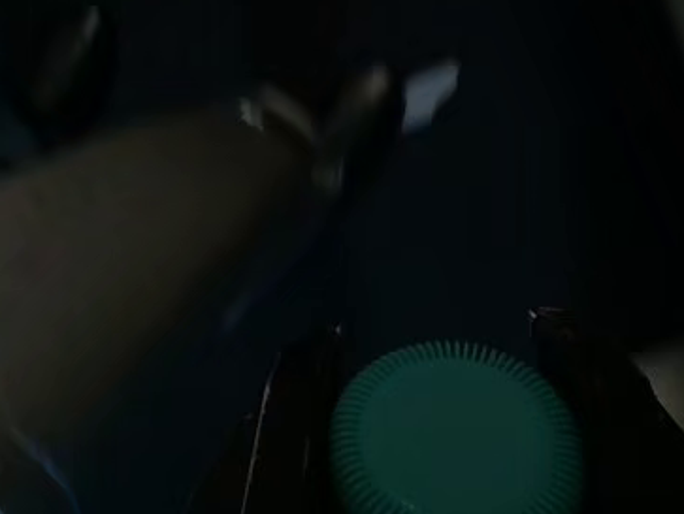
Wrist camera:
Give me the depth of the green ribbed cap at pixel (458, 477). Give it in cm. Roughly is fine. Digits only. 8
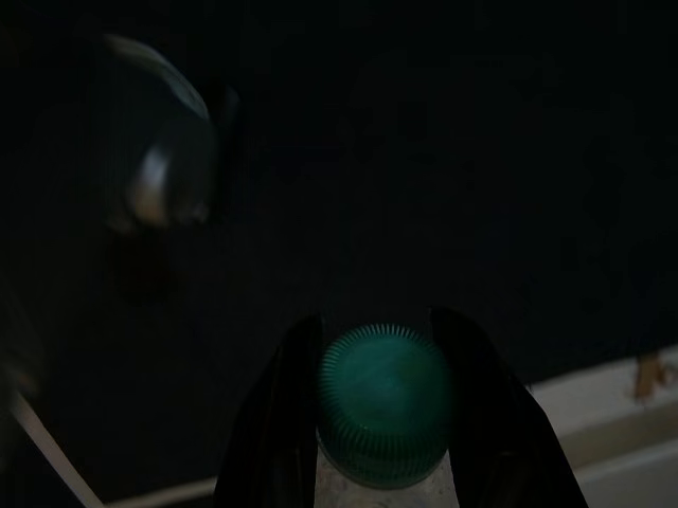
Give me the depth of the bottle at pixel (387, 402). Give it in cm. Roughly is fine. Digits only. 8
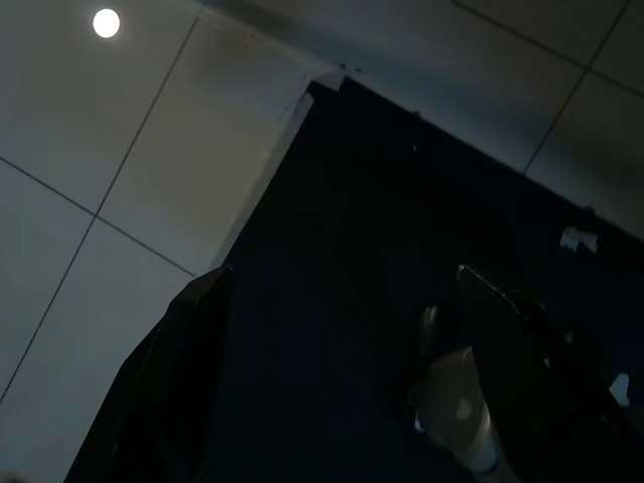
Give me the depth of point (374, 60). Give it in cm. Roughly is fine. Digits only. 62
